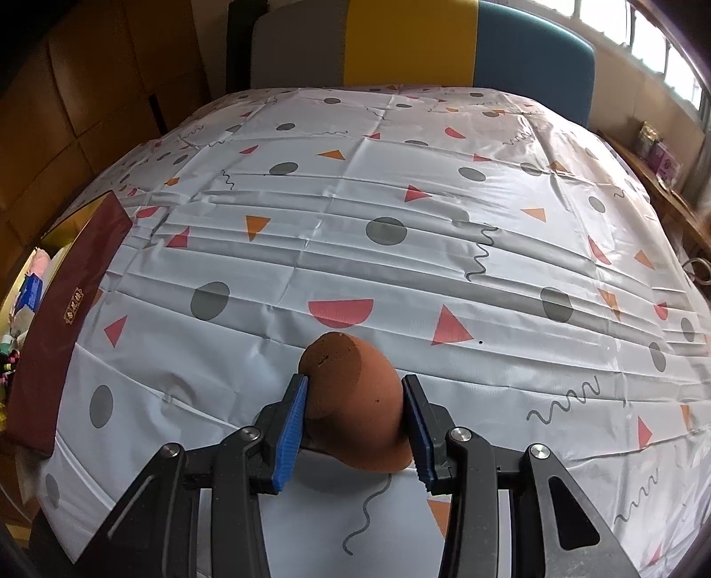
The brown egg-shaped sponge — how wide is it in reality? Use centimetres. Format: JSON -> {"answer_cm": 3.8}
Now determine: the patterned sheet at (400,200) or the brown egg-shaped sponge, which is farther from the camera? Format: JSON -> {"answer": "patterned sheet"}
